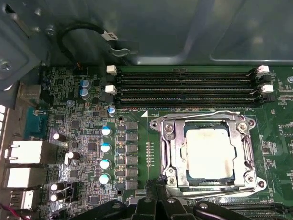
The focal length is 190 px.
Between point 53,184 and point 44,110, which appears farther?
point 44,110

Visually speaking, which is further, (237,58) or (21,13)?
(237,58)

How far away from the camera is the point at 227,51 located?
183mm

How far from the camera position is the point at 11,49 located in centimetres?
11.8

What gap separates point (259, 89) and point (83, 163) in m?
0.179

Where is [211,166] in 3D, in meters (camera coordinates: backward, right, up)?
(-0.165, 0.057, -0.050)

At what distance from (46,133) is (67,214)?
0.244 feet

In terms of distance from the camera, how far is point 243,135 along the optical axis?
0.581 feet

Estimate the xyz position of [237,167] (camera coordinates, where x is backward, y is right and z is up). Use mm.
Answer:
(-166, 80, -51)

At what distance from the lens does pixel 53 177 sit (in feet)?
0.540

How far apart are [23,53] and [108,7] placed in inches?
2.62

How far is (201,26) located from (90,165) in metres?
0.151

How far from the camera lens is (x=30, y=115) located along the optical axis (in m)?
0.169

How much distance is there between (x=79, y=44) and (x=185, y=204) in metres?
0.152

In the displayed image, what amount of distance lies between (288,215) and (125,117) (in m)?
0.161

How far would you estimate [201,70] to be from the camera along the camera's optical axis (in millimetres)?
199

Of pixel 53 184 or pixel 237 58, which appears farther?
pixel 237 58

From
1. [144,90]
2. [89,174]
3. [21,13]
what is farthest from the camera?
[144,90]

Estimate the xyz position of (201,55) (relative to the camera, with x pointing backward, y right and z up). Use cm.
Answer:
(-18.9, 5.5, 5.4)

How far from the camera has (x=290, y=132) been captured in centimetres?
18.5

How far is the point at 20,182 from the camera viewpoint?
13.6 cm

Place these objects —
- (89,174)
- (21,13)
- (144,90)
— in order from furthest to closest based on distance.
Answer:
(144,90) > (89,174) > (21,13)

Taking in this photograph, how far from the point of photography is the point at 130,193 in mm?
163
